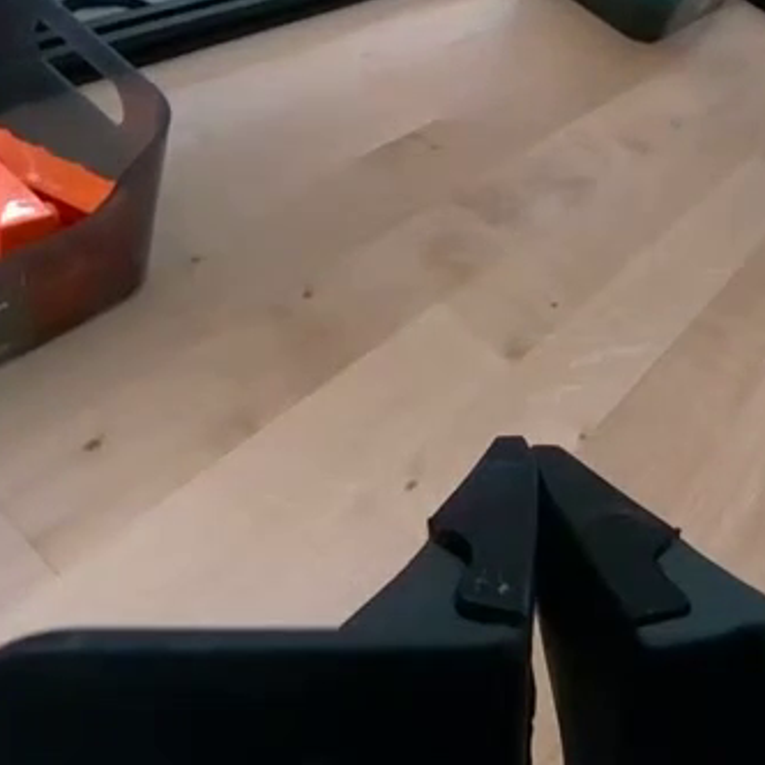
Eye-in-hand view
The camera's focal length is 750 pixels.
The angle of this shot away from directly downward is 36 degrees.
